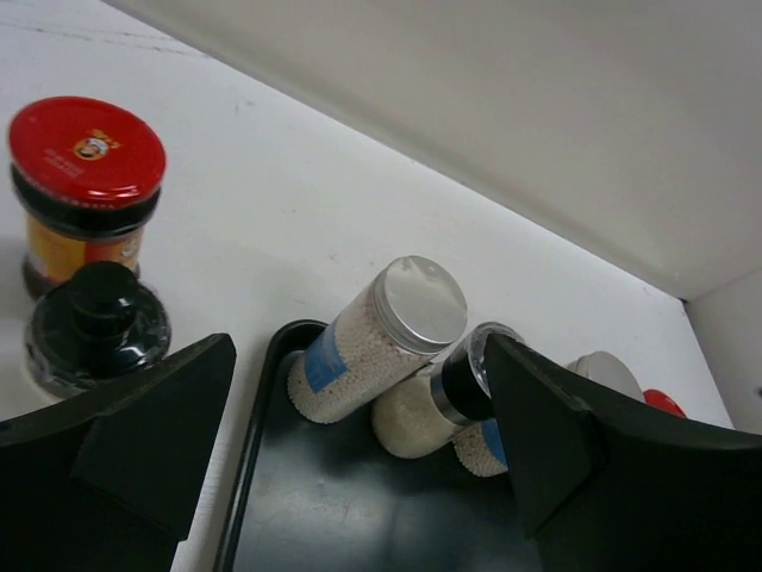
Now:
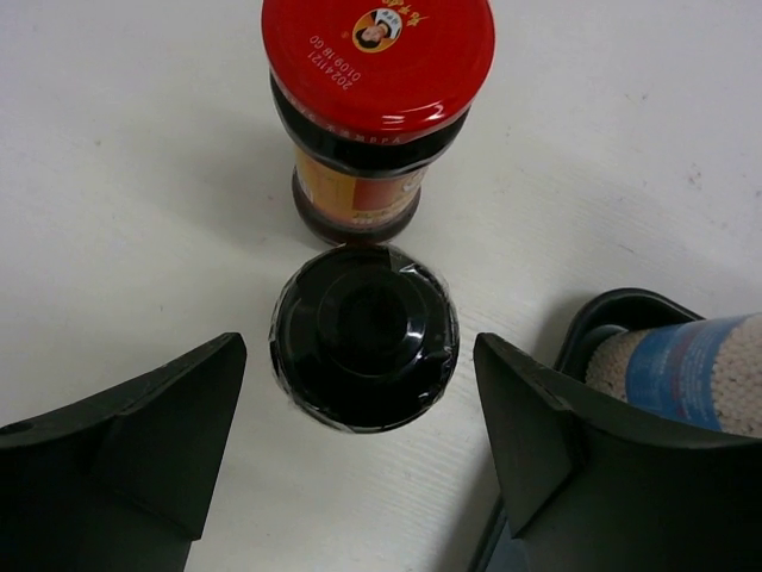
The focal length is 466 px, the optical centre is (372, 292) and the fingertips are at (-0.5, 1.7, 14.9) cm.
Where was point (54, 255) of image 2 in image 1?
out of view
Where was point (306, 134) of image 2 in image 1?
[45, 207]
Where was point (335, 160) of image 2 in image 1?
[67, 224]
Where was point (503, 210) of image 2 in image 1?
[209, 284]
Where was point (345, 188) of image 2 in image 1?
[76, 254]
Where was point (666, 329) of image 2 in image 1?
[317, 337]
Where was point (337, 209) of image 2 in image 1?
[69, 275]
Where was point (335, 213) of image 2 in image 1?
[67, 282]
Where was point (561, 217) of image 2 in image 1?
[252, 285]
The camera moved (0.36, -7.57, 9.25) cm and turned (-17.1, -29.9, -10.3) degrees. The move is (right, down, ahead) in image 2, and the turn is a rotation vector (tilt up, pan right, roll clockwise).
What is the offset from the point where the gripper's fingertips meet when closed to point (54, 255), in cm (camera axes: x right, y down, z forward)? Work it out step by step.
Match in image 1: out of view, so can't triangulate
Depth by eye ≈ 23.9 cm
Right of the camera ≈ -16.5 cm
Down from the camera ≈ -1.9 cm
From the fingertips = (right, down, depth) - fingertips = (-16.5, -1.9, 23.9) - (-0.5, 1.7, 14.9) = (-16.0, -3.6, 9.0) cm
Would closing now pinch that exact spot? no
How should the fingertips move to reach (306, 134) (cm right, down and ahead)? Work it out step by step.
Match in image 1: (45, 207)
Lens distortion: small
Corrected for the turn = (45, 207) rotated by (17.1, 29.9, 10.3) degrees = (343, 46)
Parallax in y = 46 - 134 = -88 px
Pixels from centre = 46 - 292 = -246 px
Depth = (focal length * move down - pixels from centre * move ahead) / parallax = (466 * (-7.57) - (-246) * 9.25) / (-88) = (-3527.62 - (-2275.5)) / (-88) = -1252.12 / (-88) = 14.2 cm
Right of the camera = (x - centre x) * depth / focal length = (306 - 372) * 14.2 / 466 = -2.0 cm
Down from the camera = (y - centre y) * depth / focal length = (134 - 292) * 14.2 / 466 = -4.8 cm
From the fingertips = (right, down, depth) - fingertips = (-2.0, -4.8, 14.2) - (-0.5, 1.7, 14.9) = (-1.5, -6.5, -0.7) cm
Would closing now pinch that exact spot? no
